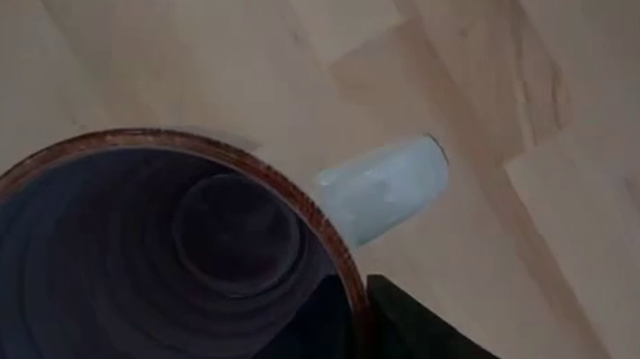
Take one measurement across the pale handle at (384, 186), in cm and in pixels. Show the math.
Physical span ~ 3.4 cm
Opposite edges: (370, 153), (401, 222)
Apparent span = sqrt((401 - 370)**2 + (222 - 153)**2) = 76 px
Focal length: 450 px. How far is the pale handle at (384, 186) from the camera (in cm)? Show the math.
Depth = focal length * physical span / apparent span = 450 * 3.4 / 76 = 20.1 cm
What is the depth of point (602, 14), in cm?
20.4
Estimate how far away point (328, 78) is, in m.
0.196
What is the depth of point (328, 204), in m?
0.196
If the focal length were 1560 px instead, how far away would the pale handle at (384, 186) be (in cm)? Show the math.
Depth = focal length * physical span / apparent span = 1560 * 3.4 / 76 = 69.8 cm
